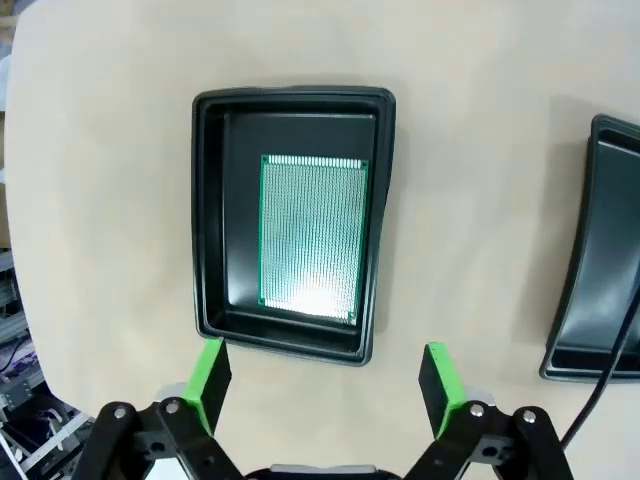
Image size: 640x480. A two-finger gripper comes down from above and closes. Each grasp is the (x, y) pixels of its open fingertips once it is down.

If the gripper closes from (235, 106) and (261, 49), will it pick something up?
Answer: No

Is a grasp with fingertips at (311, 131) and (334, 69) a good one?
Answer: Yes

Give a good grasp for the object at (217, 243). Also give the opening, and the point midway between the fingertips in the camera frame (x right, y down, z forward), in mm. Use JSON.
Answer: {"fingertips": [[186, 204], [243, 208]], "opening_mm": 53, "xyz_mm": [-84, -33, 269]}

